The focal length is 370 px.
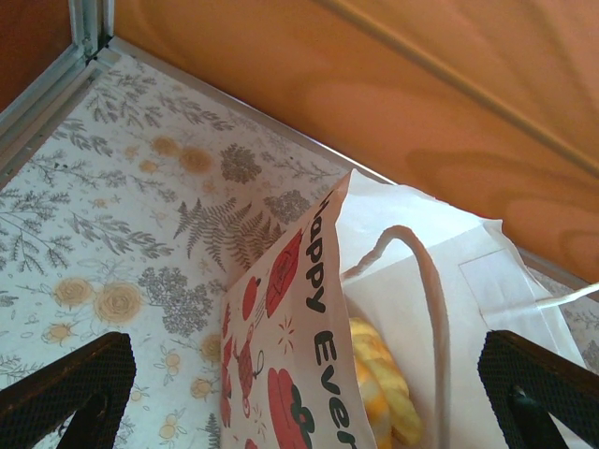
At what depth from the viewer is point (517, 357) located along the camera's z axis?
79 mm

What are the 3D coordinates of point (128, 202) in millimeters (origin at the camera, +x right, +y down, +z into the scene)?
(-189, -23, 402)

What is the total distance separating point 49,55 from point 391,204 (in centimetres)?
49.3

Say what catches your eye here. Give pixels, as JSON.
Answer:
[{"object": "cord handle", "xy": [425, 282]}]

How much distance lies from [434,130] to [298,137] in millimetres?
204

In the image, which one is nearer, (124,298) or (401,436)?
(401,436)

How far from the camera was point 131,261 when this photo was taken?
1.235 feet

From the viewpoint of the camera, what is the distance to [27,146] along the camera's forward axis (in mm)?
391

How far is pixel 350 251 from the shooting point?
273mm

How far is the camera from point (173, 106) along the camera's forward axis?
1.586 feet

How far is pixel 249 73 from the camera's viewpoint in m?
0.525

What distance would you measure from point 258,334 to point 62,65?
47.2cm

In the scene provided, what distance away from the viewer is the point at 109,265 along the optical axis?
1.202ft

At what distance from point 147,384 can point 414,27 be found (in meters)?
0.481

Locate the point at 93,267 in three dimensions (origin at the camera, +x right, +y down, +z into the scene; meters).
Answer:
(-0.204, 0.044, 0.358)

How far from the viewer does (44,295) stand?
33.1 cm

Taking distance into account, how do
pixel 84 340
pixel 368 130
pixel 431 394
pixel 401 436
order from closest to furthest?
pixel 401 436 < pixel 431 394 < pixel 84 340 < pixel 368 130

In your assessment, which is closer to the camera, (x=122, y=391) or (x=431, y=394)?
(x=122, y=391)
